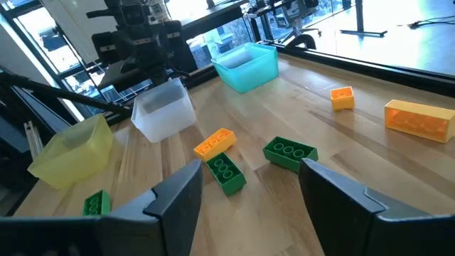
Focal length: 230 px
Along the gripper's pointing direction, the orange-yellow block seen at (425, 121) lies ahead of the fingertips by 146 mm.
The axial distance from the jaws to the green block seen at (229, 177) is 159 mm.
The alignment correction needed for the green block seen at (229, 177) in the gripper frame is 13 mm to the left and 106 mm down.
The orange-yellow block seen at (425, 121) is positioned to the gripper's right.
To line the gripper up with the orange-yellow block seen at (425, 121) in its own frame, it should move 205 mm to the right and 25 mm down.
